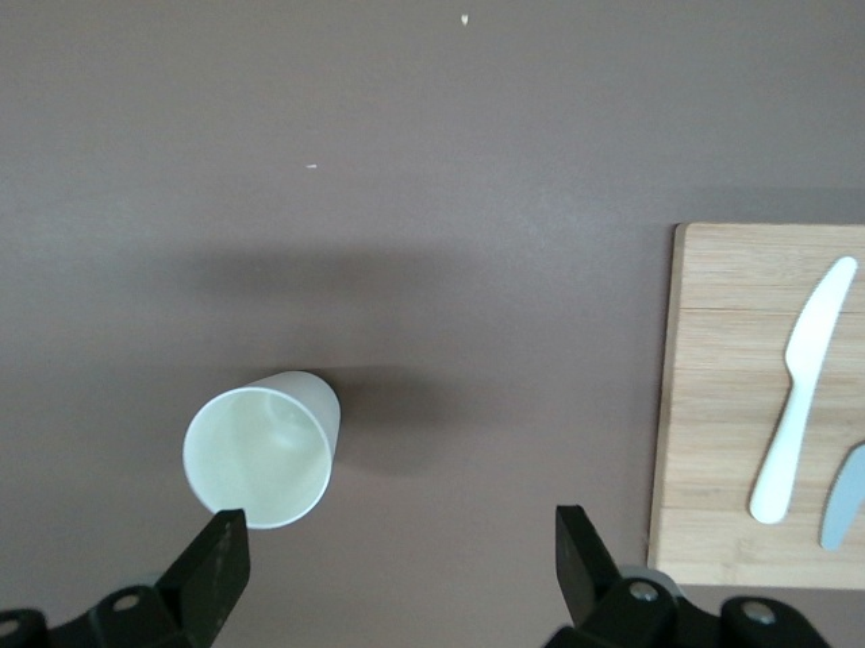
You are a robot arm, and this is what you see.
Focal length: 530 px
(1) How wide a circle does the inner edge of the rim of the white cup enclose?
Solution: approximately 0.070 metres
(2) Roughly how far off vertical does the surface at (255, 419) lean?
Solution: approximately 9°
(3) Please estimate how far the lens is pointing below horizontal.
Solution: approximately 82°
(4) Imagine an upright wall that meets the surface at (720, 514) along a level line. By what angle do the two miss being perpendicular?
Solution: approximately 1°
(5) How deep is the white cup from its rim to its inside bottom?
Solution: approximately 0.076 metres
